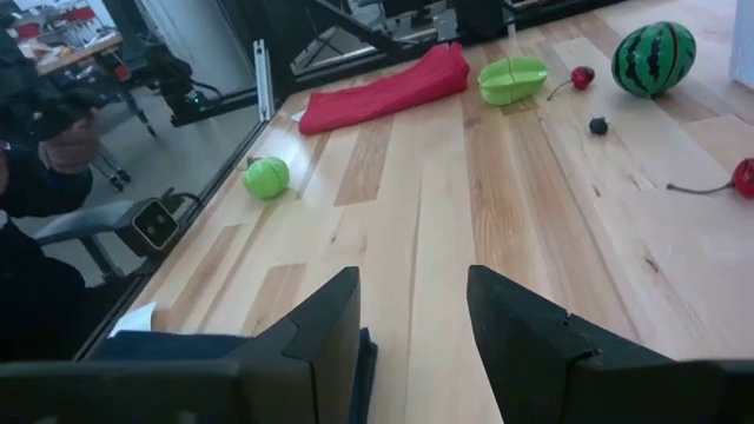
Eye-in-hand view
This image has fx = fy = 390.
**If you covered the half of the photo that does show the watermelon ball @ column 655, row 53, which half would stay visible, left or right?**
left

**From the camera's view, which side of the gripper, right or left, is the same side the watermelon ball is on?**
right

